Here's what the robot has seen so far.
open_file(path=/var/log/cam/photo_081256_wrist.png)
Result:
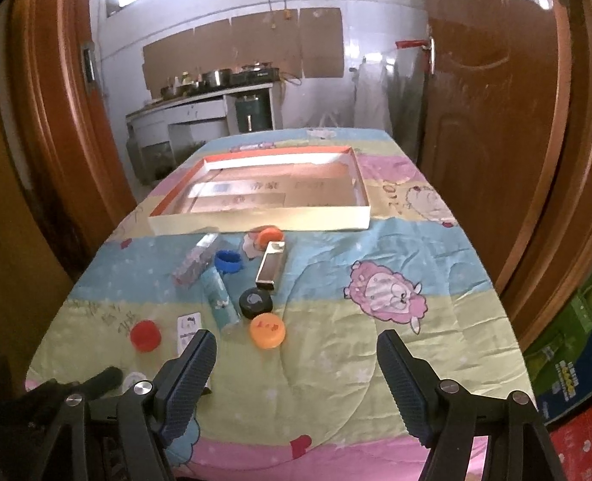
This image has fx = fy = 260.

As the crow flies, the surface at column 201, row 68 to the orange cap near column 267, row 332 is 244.4 cm.
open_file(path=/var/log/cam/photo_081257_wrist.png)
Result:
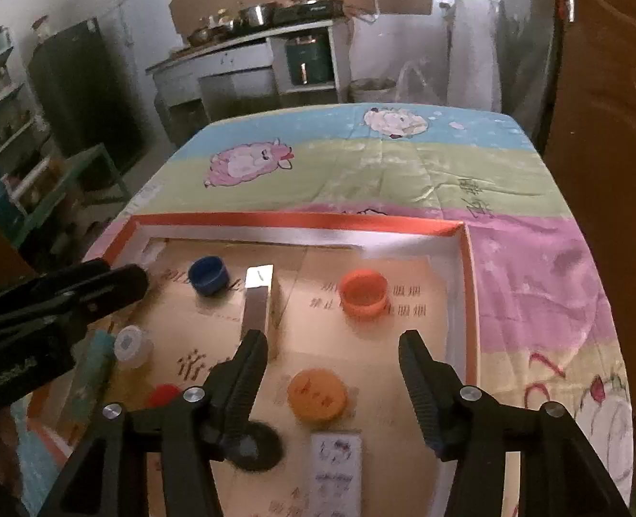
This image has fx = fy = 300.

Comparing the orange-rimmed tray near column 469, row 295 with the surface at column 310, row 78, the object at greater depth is the surface at column 310, row 78.
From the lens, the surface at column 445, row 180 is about 25.9 cm away.
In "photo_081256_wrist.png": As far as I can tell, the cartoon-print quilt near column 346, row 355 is 19.0 cm from the camera.
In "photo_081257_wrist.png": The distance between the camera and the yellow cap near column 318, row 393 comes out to 13.6 cm.
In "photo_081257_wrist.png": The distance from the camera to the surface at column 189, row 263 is 23.6 cm.
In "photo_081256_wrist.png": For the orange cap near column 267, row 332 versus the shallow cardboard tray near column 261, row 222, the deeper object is the shallow cardboard tray.
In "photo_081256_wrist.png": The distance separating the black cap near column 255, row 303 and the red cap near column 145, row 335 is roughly 11.2 cm.
